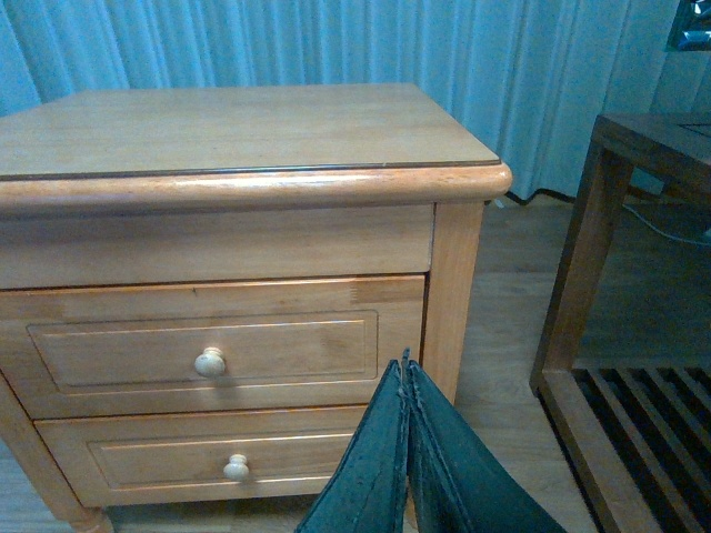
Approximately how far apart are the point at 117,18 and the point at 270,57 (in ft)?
1.315

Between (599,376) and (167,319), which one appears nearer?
(167,319)

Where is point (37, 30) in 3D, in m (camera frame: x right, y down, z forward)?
(-0.824, -0.625, 1.133)

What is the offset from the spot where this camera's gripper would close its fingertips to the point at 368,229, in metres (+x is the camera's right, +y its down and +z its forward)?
(0.001, -0.055, 0.236)

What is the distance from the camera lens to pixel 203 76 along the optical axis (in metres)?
1.256

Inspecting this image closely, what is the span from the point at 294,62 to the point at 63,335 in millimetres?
1130

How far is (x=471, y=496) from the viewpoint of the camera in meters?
0.061

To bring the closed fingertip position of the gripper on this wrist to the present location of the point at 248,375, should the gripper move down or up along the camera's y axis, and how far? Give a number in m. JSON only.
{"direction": "down", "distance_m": 0.073}

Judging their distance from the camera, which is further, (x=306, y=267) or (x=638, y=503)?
(x=638, y=503)

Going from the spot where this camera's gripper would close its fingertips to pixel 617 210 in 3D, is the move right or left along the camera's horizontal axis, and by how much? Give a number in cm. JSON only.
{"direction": "right", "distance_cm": 34.8}

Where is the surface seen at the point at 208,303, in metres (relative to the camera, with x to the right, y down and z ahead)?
(-0.122, 0.026, 0.363)

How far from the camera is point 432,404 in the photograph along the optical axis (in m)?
0.081

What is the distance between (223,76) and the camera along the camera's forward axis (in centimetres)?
126.4

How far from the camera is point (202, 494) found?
50.4cm

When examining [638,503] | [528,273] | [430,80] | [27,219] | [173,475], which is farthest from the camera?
[430,80]

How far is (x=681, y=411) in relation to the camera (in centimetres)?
66.8

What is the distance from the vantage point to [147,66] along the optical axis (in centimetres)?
121.8

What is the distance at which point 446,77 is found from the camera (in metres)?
1.379

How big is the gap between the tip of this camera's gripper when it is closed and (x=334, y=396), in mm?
345

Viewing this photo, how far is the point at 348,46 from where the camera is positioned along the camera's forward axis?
1285 millimetres

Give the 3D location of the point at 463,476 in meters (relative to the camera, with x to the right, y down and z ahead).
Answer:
(0.016, 0.030, 0.065)

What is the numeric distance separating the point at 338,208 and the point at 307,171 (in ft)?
0.116

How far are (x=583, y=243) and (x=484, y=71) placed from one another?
0.973 metres

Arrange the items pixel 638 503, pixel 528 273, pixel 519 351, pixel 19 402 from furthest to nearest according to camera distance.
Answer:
pixel 528 273
pixel 519 351
pixel 638 503
pixel 19 402

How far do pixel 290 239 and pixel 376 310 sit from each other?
97 mm

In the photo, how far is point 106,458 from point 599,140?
689 millimetres

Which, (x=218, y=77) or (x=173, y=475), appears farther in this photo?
(x=218, y=77)
